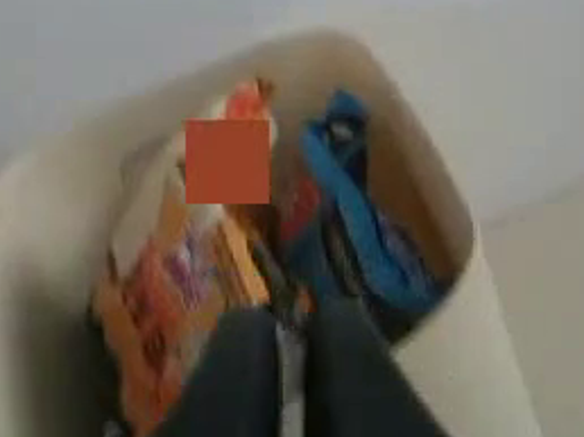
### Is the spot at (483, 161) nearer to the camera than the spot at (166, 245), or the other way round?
The spot at (166, 245)

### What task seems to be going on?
The gripper seems to be reaching into a container of colourful items, perhaps to pick one up or drop one in.

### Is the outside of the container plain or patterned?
Its pale, cream-coloured outside looks plain.

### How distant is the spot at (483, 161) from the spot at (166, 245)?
181 mm

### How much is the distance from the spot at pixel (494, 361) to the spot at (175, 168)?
164 mm

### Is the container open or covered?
Open at the top

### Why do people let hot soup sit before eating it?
They let it cool so that it doesn't burn their mouth.

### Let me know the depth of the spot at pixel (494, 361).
330 mm

